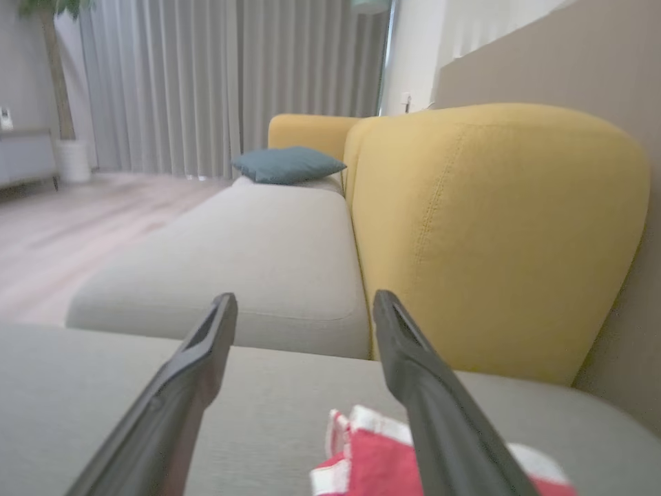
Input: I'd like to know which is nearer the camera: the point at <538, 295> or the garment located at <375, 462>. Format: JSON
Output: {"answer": "garment located at <375, 462>"}
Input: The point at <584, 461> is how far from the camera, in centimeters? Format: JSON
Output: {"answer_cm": 31.0}
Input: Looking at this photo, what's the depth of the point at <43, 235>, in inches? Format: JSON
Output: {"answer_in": 65.9}
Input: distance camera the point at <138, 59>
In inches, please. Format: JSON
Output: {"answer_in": 130.7}
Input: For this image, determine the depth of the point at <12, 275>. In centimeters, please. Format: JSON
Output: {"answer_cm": 124.6}
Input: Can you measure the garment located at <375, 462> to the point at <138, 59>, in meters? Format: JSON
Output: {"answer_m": 4.194}
